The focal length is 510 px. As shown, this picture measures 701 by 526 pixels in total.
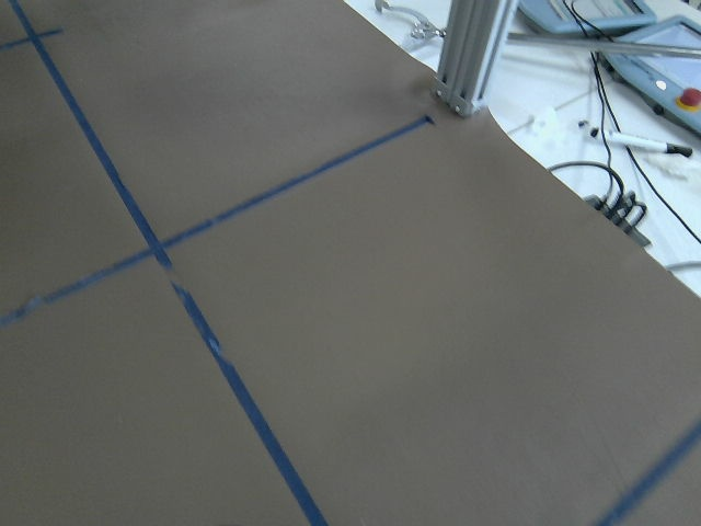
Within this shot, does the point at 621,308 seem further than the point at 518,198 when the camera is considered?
No

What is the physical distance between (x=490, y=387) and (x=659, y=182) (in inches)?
18.83

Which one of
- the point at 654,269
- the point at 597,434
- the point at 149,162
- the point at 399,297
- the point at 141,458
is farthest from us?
the point at 149,162

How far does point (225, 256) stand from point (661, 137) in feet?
2.202

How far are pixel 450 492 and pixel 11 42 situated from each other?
0.744 meters

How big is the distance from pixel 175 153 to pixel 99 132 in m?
0.096

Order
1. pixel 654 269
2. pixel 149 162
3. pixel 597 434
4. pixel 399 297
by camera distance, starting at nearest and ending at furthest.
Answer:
pixel 597 434
pixel 399 297
pixel 654 269
pixel 149 162

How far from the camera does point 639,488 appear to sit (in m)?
0.377

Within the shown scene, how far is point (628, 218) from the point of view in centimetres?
58.9

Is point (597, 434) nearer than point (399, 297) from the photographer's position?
Yes

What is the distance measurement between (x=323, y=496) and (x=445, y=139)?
40.2cm

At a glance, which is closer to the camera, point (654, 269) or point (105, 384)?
point (105, 384)

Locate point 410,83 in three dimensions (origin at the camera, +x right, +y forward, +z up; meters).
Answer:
(0.074, 0.640, 0.224)

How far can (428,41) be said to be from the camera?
2.856 ft

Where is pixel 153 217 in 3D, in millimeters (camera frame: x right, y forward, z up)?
(-196, 501, 43)

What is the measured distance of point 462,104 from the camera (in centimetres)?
58.8

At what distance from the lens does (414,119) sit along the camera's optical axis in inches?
23.72

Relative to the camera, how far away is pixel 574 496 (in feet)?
1.218

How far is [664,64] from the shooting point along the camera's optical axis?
815 mm

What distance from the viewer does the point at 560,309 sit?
46.3cm

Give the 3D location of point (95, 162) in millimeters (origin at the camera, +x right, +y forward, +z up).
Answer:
(-273, 540, 105)

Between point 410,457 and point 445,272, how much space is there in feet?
0.575

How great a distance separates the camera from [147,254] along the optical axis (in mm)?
476
